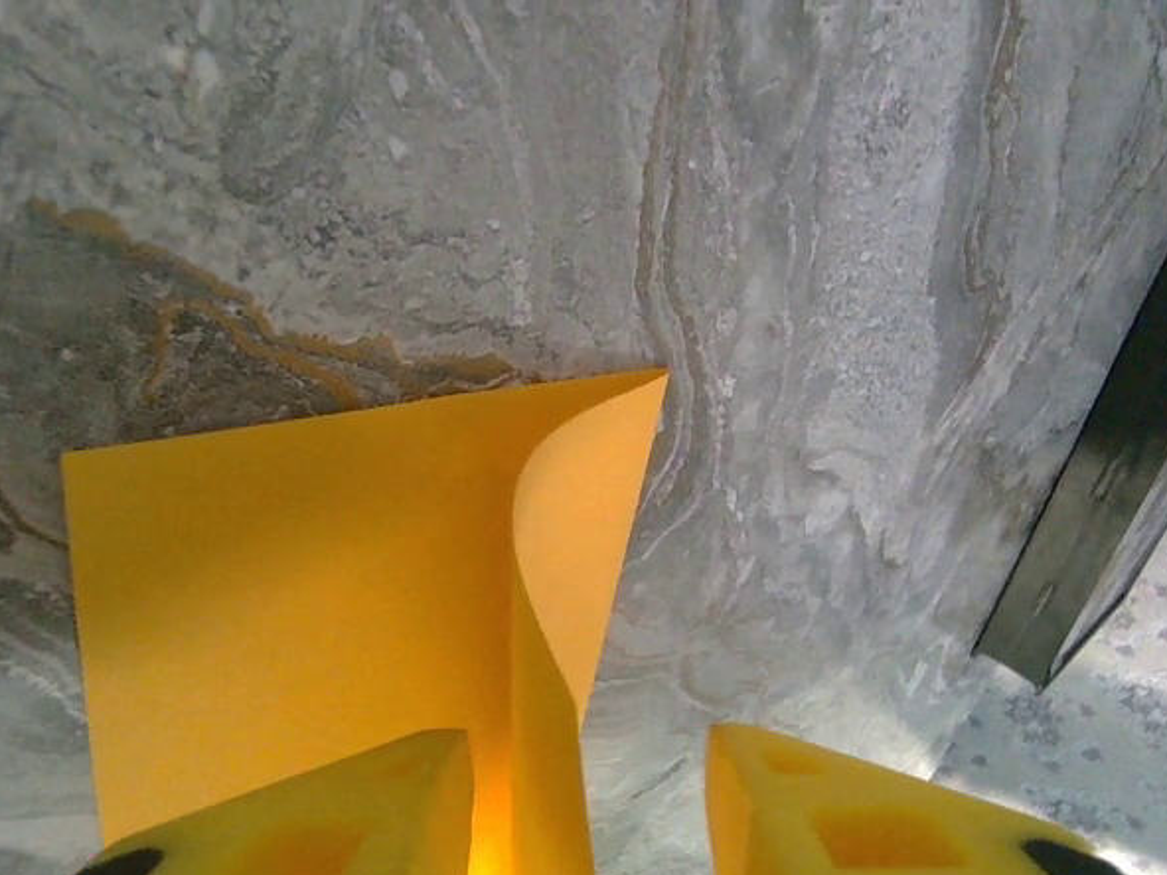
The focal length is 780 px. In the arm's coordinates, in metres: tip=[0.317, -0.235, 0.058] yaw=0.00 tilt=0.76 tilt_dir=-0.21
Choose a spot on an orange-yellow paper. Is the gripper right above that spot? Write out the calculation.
Orange-yellow paper: at (314, 591)
Going straight down, the gripper lands at: (407, 602)
Error right in the image ≈ -0.013 m
Error up in the image ≈ 0.009 m
Image right, in the arm's axes = (cos(yaw), sin(yaw)) = (cos(0.00), sin(0.00)) = (1.000, 0.000)
Image up, in the arm's axes = (-sin(yaw), cos(yaw)) = (0.000, 1.000)
Move = error right · image right + error up · image up = -0.013 · (1.000, 0.000) + 0.009 · (0.000, 1.000) = (-0.013, 0.009) m
Target = tip + move = (0.317, -0.235) + (-0.013, 0.009) = (0.304, -0.226) m
Distance to move = √((-0.013)² + 0.009²) = 0.016 m
Lined up (within 0.02 m)? 0.016 < 0.02, so yes
